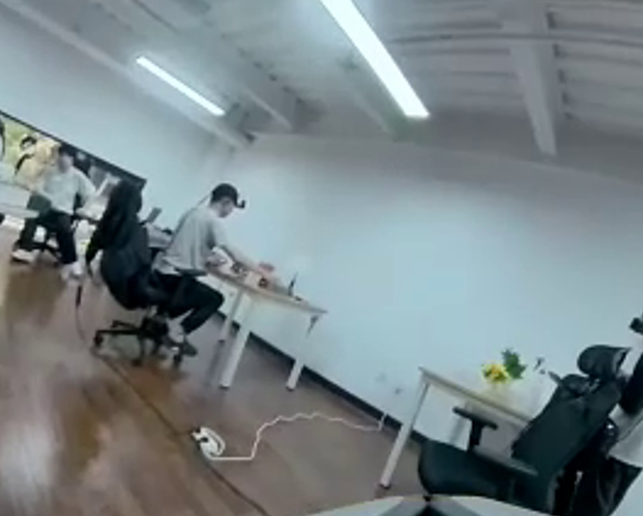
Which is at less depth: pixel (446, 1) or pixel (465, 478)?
Pixel (465, 478)
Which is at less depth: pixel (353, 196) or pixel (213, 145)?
Pixel (353, 196)
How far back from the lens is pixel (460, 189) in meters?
Approximately 2.94m
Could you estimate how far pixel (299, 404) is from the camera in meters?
Approximately 2.69m
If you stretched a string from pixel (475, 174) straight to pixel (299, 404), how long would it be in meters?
Approximately 2.33m
